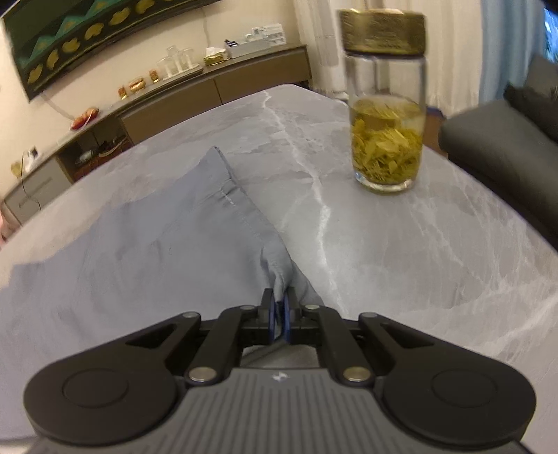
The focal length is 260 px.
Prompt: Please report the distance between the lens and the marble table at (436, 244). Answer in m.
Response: roughly 0.158 meters

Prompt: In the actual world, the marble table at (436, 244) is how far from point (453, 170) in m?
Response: roughly 0.103 meters

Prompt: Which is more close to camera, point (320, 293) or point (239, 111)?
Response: point (320, 293)

